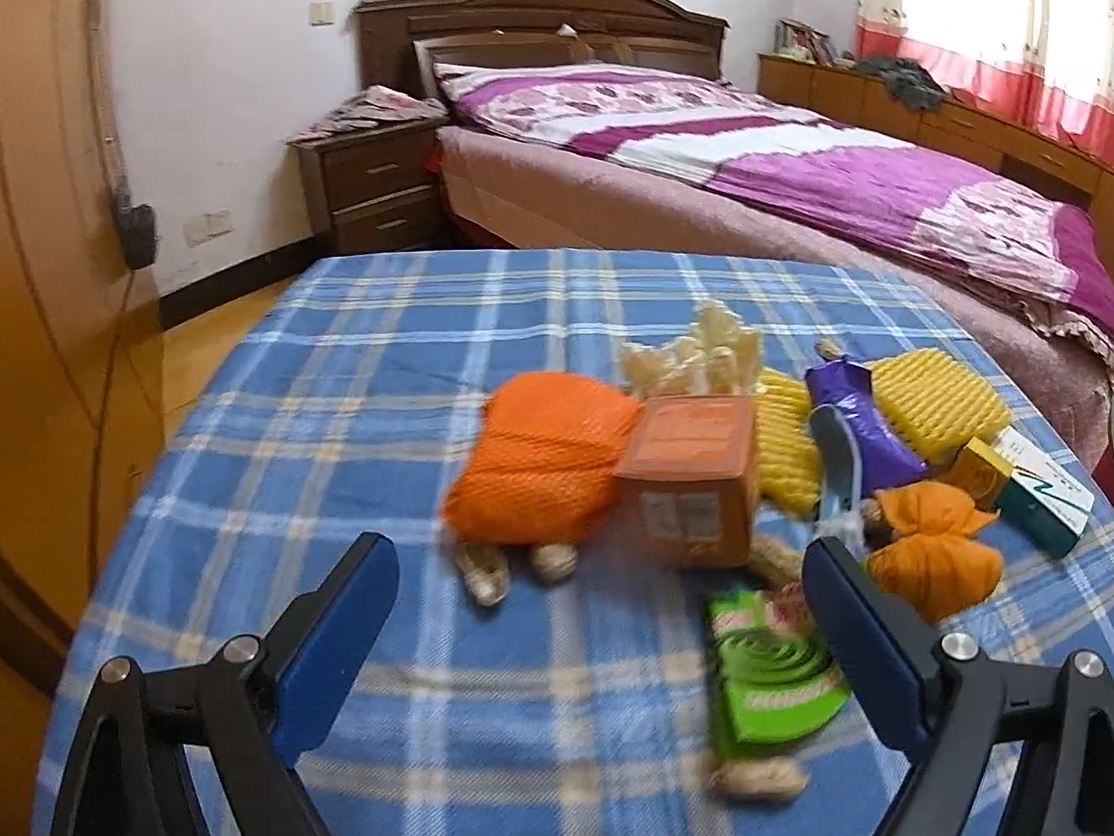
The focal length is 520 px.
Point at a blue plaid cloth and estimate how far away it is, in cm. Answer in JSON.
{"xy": [508, 767], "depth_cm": 12.7}
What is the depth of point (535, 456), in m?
0.191
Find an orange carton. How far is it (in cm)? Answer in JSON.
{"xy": [686, 477], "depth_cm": 16.4}
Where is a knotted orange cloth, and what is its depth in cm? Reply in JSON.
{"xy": [536, 481], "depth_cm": 18.6}
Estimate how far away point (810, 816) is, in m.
0.112
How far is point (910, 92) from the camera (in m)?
2.229
